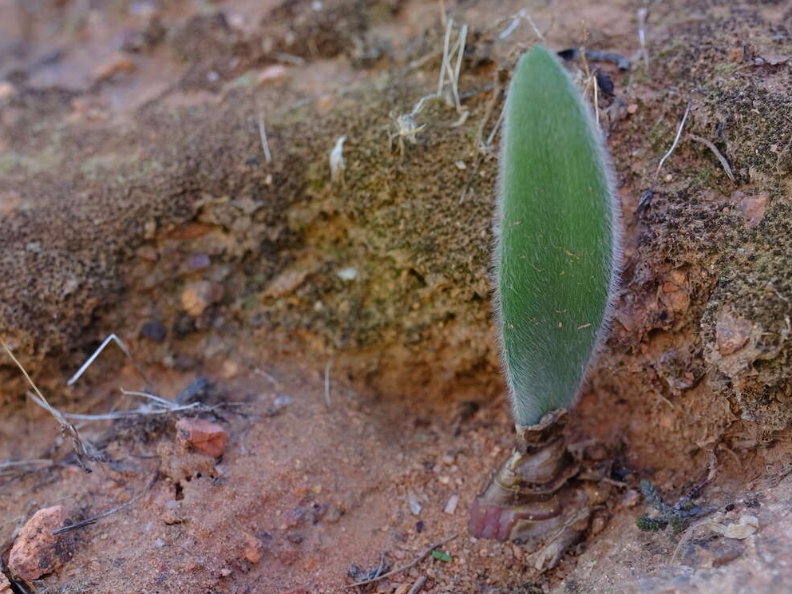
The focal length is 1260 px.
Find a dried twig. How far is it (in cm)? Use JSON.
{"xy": [57, 415], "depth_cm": 18.0}
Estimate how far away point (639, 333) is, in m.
0.167
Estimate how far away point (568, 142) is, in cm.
15.0
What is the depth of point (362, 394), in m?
0.189
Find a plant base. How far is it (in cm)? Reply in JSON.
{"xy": [540, 495], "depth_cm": 16.6}
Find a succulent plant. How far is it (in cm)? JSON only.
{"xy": [548, 306], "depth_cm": 15.4}
